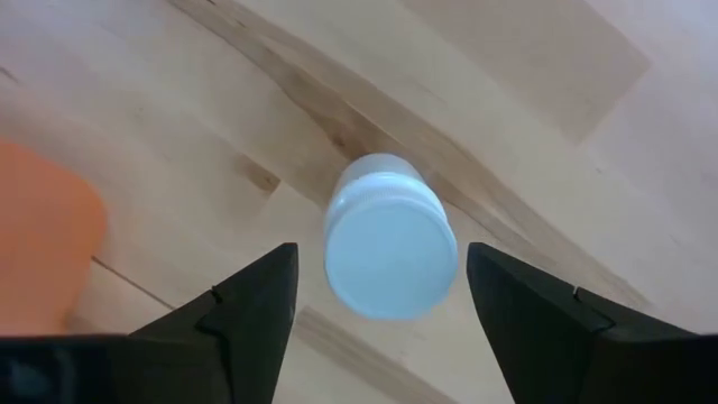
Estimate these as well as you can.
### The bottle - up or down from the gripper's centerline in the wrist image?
up

